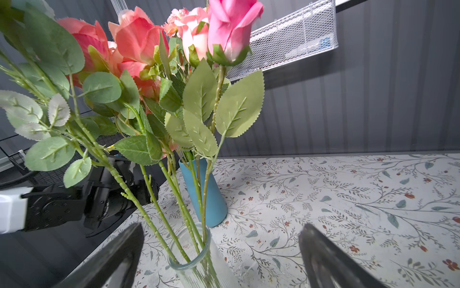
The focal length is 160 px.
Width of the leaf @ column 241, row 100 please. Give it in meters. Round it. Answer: 0.04 m
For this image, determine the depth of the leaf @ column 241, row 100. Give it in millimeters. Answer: 162 mm
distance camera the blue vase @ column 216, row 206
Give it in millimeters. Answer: 478 mm
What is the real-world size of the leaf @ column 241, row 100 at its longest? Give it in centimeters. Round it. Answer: 7 cm
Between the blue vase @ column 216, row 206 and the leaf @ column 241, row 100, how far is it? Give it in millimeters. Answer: 387 mm
